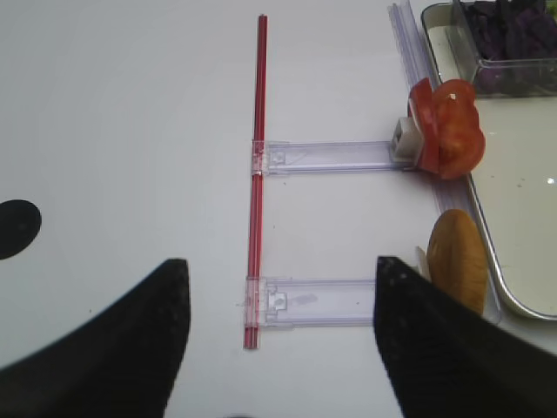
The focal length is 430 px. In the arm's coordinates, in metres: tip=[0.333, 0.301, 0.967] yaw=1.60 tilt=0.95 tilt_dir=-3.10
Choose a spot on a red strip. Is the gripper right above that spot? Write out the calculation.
Red strip: at (256, 212)
Where the gripper would land: (286, 396)
Gap right in the image ~ -0.024 m
Gap up in the image ~ 0.148 m
Image right, in the arm's axes = (cos(yaw), sin(yaw)) = (cos(1.60), sin(1.60)) = (-0.029, 1.000)
Image up, in the arm's axes = (-sin(yaw), cos(yaw)) = (-1.000, -0.029)
Move = gap right * image right + gap up * image up = -0.024 * (-0.029, 1.000) + 0.148 * (-1.000, -0.029) = (-0.147, -0.028) m
Goal = tip + move = (0.333, 0.301) + (-0.147, -0.028) = (0.186, 0.273) m
Distance to move = sqrt((-0.147)**2 + (-0.028)**2) = 0.150 m
Lined up (within 0.02 m)? 0.150 >= 0.02, so no
